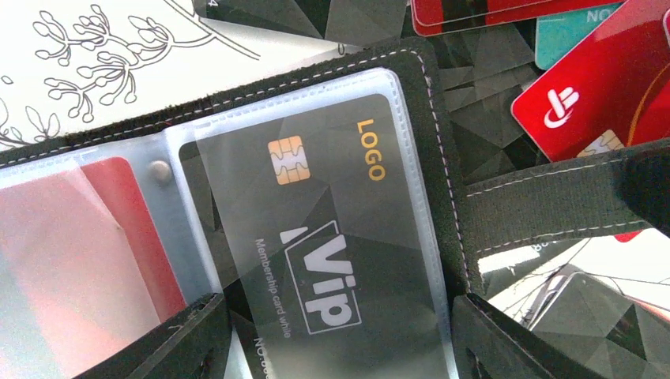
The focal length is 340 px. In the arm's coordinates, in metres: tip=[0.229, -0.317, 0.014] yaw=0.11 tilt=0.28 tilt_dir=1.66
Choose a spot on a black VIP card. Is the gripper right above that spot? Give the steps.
Black VIP card: pixel (313, 221)
Going straight down, the gripper lands at: (343, 312)
Gap right in the image: about -0.008 m
Gap up in the image: about 0.027 m
Image right, in the arm's axes = (cos(yaw), sin(yaw)) = (cos(0.11), sin(0.11)) = (0.994, 0.110)
Image up, in the arm's axes = (-sin(yaw), cos(yaw)) = (-0.110, 0.994)
Move = gap right * image right + gap up * image up = -0.008 * (0.994, 0.110) + 0.027 * (-0.110, 0.994) = (-0.011, 0.026) m
New position = tip + move = (0.229, -0.317) + (-0.011, 0.026) = (0.218, -0.291) m
Length of the move = sqrt((-0.011)^2 + 0.026^2) = 0.028 m
Lined up (within 0.02 m)? 0.028 >= 0.02, so no
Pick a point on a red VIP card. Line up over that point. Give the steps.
Red VIP card: pixel (601, 92)
Going straight down, the gripper lands at: (343, 312)
Gap right in the image: about 0.068 m
Gap up in the image: about 0.059 m
Image right, in the arm's axes = (cos(yaw), sin(yaw)) = (cos(0.11), sin(0.11)) = (0.994, 0.110)
Image up, in the arm's axes = (-sin(yaw), cos(yaw)) = (-0.110, 0.994)
Move = gap right * image right + gap up * image up = 0.068 * (0.994, 0.110) + 0.059 * (-0.110, 0.994) = (0.061, 0.066) m
New position = tip + move = (0.229, -0.317) + (0.061, 0.066) = (0.290, -0.251) m
Length of the move = sqrt(0.061^2 + 0.066^2) = 0.090 m
Already lined up (within 0.02 m)? 0.090 >= 0.02, so no
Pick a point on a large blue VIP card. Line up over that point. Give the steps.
Large blue VIP card: pixel (564, 28)
Going straight down, the gripper lands at: (343, 312)
Gap right in the image: about 0.057 m
Gap up in the image: about 0.075 m
Image right, in the arm's axes = (cos(yaw), sin(yaw)) = (cos(0.11), sin(0.11)) = (0.994, 0.110)
Image up, in the arm's axes = (-sin(yaw), cos(yaw)) = (-0.110, 0.994)
Move = gap right * image right + gap up * image up = 0.057 * (0.994, 0.110) + 0.075 * (-0.110, 0.994) = (0.048, 0.081) m
New position = tip + move = (0.229, -0.317) + (0.048, 0.081) = (0.277, -0.236) m
Length of the move = sqrt(0.048^2 + 0.081^2) = 0.094 m
Already lined up (within 0.02 m)? 0.094 >= 0.02, so no
